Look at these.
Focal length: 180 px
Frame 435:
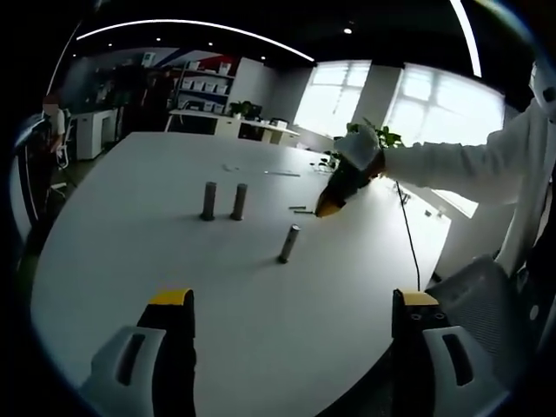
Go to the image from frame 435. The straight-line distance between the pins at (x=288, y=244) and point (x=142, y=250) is 211 millimeters.
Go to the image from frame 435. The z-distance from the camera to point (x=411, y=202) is 1114 millimeters.
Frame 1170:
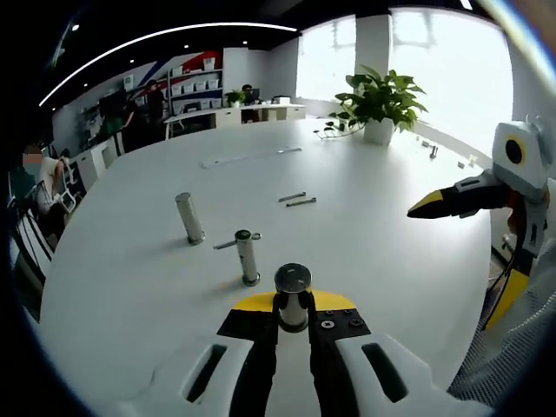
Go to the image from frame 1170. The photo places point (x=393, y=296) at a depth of 158 millimeters.
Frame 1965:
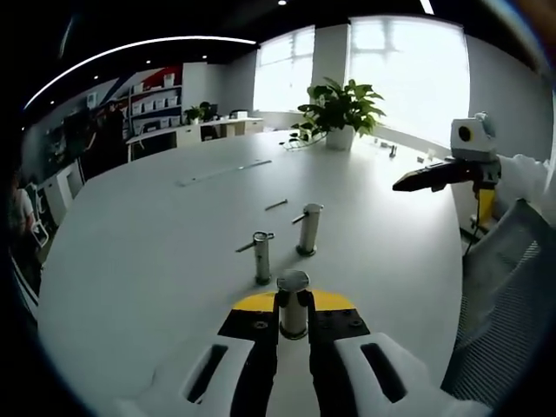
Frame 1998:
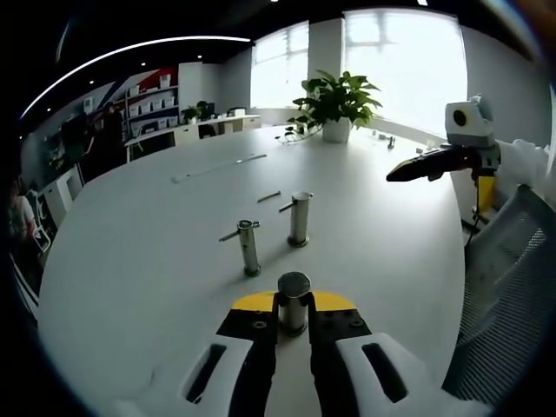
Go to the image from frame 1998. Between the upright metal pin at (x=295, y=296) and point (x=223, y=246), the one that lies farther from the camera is point (x=223, y=246).
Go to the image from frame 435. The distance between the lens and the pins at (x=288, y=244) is 256 millimeters.
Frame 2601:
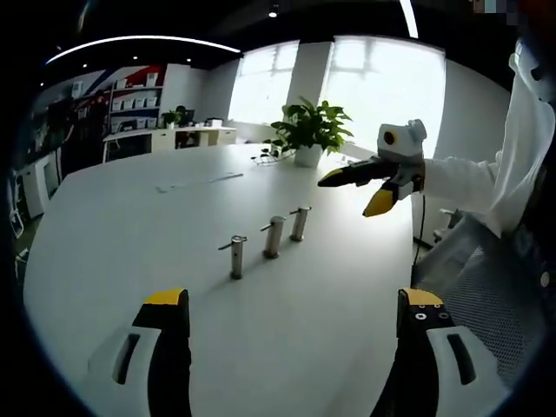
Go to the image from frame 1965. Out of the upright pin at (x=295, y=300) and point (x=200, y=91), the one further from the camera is point (x=200, y=91).
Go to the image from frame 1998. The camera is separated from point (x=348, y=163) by 528 millimeters.
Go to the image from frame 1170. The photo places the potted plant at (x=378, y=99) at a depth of 584 millimeters.
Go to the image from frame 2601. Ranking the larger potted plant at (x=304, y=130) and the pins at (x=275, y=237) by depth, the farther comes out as the larger potted plant.
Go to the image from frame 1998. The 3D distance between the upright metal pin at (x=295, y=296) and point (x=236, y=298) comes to 85 millimeters.
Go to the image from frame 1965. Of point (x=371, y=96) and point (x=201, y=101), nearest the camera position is point (x=371, y=96).
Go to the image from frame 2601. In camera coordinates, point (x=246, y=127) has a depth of 3489 millimeters.
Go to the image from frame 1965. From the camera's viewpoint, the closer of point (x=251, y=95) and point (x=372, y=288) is point (x=372, y=288).
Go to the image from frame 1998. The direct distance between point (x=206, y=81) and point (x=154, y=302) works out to 5748 millimeters.
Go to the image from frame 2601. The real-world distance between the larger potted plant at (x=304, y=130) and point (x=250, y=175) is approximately 380 millimeters.
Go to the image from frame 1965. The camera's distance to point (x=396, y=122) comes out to 1888 millimeters.
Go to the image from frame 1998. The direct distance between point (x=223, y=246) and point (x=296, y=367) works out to 162 millimeters.
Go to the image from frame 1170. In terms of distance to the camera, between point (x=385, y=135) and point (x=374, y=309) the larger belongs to point (x=385, y=135).
